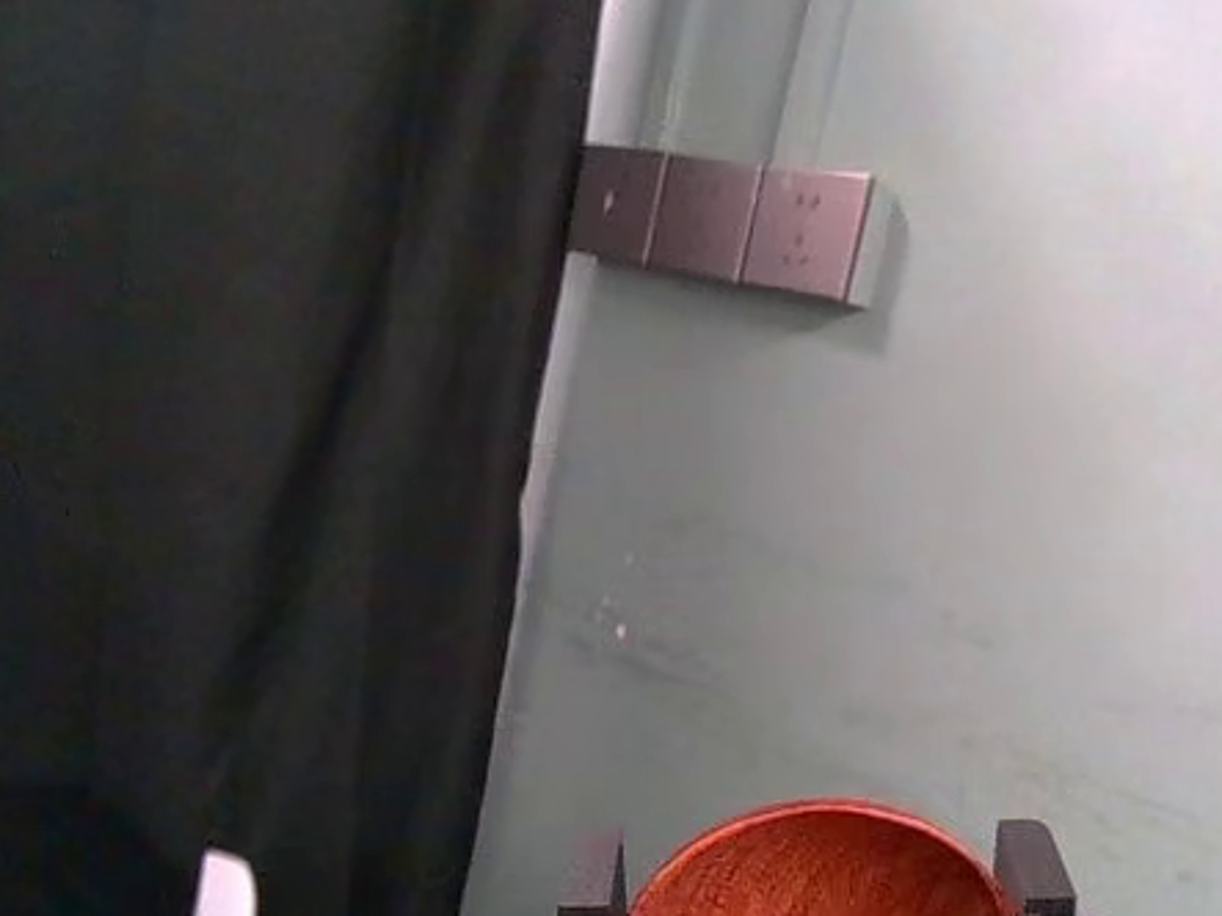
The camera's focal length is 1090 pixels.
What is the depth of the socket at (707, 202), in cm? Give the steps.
Physical span: about 8.4 cm
Endpoints: (694, 274), (715, 160)
Apparent span = sqrt((715 - 694)^2 + (274 - 160)^2) = 116 px
Distance from the camera = focal length * physical span / apparent span = 1090 * 8.4 / 116 = 78.9 cm
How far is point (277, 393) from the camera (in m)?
0.815
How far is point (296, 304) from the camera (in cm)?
80.6
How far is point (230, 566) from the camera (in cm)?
82.9
